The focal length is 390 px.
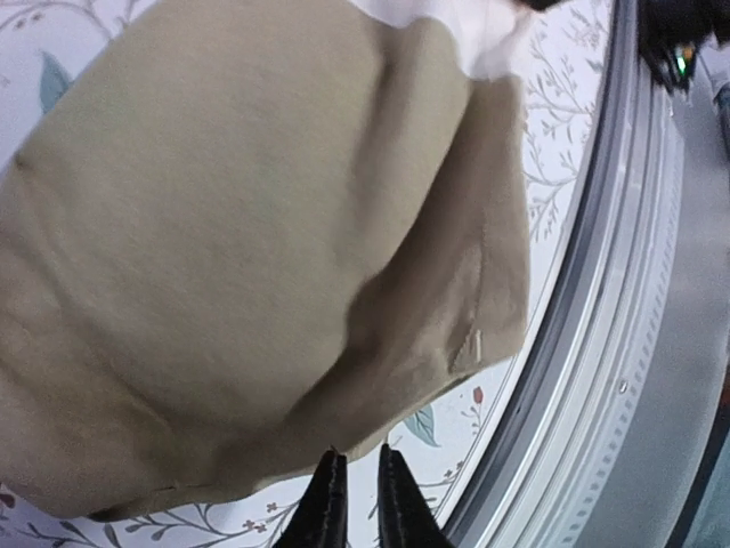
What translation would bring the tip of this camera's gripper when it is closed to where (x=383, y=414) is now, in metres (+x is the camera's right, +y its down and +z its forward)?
(0.007, -0.002, 0.033)

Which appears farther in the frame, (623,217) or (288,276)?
(623,217)

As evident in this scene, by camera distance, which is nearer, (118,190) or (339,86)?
(118,190)

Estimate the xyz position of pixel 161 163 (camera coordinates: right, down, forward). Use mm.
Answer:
(-60, -31, 103)

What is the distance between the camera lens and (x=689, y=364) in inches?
12.35

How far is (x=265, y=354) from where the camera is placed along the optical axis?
0.118 meters

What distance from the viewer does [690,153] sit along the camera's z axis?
12.44 inches

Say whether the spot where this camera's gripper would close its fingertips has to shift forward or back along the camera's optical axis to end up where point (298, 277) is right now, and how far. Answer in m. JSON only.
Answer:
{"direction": "forward", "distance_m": 0.030}

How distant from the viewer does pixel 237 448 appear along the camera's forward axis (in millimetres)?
117

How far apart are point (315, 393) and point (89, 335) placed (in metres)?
0.075

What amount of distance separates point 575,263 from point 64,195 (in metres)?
0.237

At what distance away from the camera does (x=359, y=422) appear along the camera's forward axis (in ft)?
0.410

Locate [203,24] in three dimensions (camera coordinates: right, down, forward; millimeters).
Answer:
(-54, -83, 107)

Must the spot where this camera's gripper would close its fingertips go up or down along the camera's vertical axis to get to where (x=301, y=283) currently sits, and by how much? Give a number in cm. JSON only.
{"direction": "up", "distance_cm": 4.7}

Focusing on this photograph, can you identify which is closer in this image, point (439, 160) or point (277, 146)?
point (277, 146)

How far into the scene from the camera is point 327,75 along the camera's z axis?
5.00 inches

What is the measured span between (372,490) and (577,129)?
22.3cm

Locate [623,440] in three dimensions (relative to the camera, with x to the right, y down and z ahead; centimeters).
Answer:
(20.2, 13.2, 23.4)

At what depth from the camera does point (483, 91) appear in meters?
0.163

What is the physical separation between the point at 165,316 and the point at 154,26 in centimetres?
9.5

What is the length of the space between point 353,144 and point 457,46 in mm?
80

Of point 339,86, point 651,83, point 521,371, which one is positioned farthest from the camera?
point 651,83

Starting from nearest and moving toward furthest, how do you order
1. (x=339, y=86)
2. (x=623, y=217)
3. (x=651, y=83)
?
(x=339, y=86)
(x=623, y=217)
(x=651, y=83)

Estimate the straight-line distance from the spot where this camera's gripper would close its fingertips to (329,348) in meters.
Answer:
0.045

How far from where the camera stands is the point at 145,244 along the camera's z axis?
10.2 cm

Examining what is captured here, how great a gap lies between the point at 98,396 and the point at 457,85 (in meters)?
0.181

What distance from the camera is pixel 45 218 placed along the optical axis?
86 millimetres
